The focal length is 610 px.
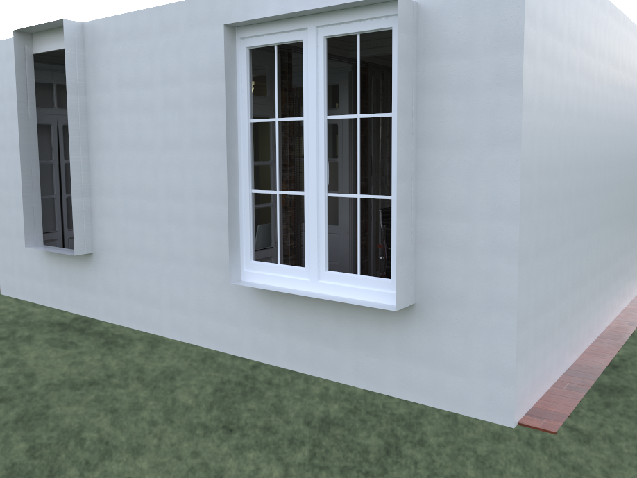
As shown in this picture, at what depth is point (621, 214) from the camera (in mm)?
6166

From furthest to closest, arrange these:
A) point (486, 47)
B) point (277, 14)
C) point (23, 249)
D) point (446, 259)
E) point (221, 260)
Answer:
point (23, 249)
point (221, 260)
point (277, 14)
point (446, 259)
point (486, 47)

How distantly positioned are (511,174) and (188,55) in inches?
118

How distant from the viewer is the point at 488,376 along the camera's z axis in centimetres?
393

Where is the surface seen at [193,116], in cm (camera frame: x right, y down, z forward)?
(-107, -105, 527)

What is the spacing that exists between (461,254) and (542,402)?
122 centimetres

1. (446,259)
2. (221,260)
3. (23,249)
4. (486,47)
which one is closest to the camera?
(486,47)

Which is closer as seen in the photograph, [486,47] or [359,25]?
[486,47]

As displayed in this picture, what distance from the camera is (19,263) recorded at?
24.0 feet

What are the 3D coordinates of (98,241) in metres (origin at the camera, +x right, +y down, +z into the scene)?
(-2.23, 0.02, 6.32)

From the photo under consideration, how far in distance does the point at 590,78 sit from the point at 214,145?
3109mm

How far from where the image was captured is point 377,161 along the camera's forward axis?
10.5 m

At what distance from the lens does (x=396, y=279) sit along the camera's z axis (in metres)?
3.95

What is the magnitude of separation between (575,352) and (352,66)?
173 inches

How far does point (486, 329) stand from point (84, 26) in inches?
190

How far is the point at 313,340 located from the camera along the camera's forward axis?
4.76m

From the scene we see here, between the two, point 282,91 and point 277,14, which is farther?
point 282,91

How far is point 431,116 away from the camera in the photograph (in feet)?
12.9

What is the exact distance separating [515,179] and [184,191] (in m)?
2.98

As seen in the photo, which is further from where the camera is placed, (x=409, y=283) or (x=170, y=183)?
(x=170, y=183)

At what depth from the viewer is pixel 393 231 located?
407 centimetres

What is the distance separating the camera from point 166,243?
18.7ft

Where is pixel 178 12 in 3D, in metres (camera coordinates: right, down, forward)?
(-1.20, -1.95, 5.24)
